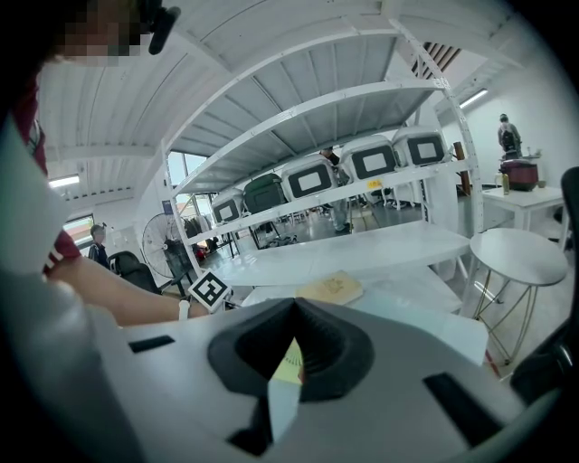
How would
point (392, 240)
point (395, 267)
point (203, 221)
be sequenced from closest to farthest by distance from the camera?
point (395, 267), point (392, 240), point (203, 221)

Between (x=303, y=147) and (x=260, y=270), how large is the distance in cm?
104.2

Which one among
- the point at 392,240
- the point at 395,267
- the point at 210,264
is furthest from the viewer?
the point at 210,264

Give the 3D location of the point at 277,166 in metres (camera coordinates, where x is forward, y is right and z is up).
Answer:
(1.220, -0.161, 0.591)

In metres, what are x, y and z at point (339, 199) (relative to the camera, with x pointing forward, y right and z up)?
(0.560, 0.195, 0.127)

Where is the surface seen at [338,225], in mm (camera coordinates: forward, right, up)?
(2539, 857, 64)

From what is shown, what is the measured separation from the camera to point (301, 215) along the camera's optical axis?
433.7 cm

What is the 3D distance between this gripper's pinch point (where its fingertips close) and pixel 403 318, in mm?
402

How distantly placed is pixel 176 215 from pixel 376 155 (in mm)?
1485

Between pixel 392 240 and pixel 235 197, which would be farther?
pixel 235 197

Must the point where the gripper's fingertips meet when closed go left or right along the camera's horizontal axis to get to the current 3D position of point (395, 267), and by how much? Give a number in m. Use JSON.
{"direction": "right", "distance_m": 0.500}

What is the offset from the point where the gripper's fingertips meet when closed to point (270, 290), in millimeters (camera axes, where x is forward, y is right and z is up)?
(1343, -256, -648)

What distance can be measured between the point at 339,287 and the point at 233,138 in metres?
1.588

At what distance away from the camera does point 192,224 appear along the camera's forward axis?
3690mm

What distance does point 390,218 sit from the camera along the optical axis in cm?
250.4

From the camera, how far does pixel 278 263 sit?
0.987 meters

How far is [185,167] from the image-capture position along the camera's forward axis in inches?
153.50

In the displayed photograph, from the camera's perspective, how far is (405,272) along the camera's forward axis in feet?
1.824

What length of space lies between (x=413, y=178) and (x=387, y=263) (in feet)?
1.353

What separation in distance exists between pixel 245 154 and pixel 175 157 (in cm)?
508.6

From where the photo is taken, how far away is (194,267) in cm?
99.7

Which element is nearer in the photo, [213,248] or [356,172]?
[356,172]

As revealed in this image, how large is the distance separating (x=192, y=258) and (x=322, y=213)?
12.632 ft

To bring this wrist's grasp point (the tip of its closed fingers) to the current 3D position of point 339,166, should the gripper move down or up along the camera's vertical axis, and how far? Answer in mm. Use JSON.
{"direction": "up", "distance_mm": 419}

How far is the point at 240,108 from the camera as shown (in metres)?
0.807

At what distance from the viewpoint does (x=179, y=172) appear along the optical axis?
146.75 inches
